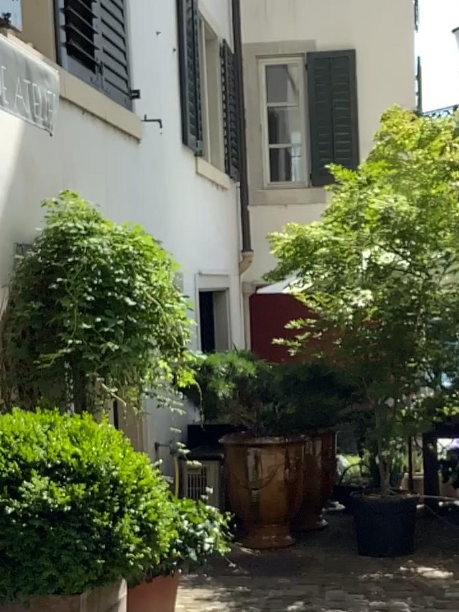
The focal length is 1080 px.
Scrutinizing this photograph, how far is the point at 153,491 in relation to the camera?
3881 millimetres

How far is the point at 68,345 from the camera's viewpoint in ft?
15.7

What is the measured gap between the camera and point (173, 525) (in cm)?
382

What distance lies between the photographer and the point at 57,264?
483 centimetres

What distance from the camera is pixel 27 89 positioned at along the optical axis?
9.86 feet
